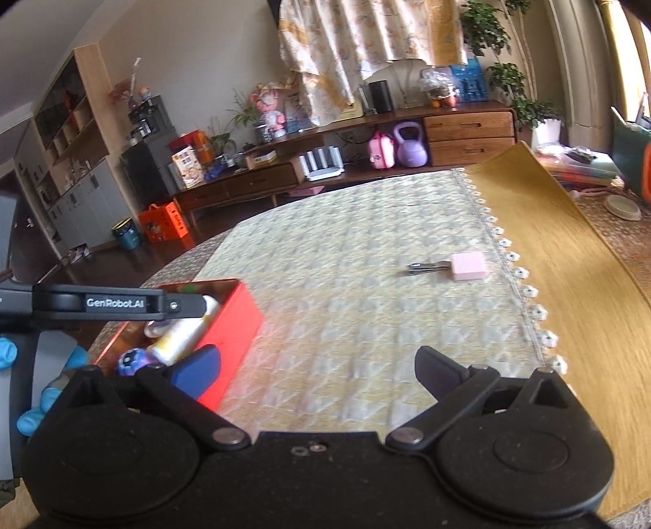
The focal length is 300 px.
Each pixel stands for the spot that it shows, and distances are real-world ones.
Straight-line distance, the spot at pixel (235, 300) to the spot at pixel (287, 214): 353 millimetres.
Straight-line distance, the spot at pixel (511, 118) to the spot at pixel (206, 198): 2128 millimetres.
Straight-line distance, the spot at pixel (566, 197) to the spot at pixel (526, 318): 301 millimetres.
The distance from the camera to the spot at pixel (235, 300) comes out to 340 millimetres.
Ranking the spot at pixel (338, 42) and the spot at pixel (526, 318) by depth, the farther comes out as the spot at pixel (338, 42).
